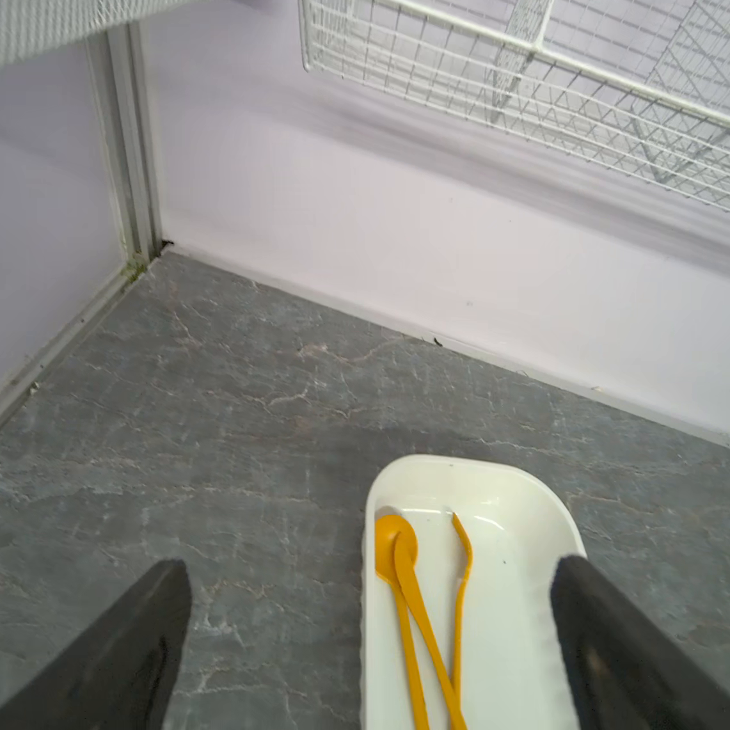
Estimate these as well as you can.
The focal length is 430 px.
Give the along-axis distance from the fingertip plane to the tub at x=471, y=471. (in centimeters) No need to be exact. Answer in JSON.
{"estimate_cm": 20}
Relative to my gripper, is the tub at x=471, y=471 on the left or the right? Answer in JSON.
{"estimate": "right"}
